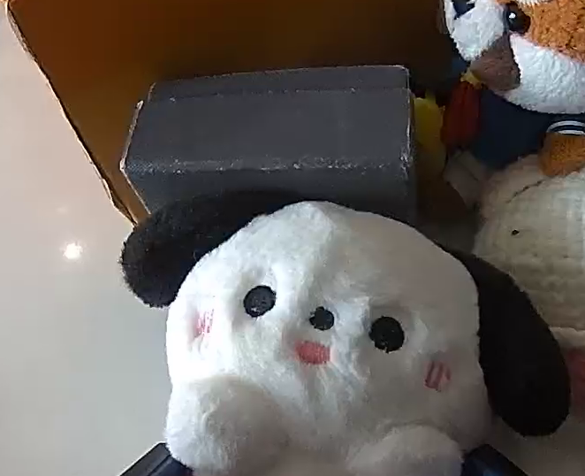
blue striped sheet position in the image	Not in this picture.
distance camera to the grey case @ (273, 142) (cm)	16.2
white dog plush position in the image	(326, 346)
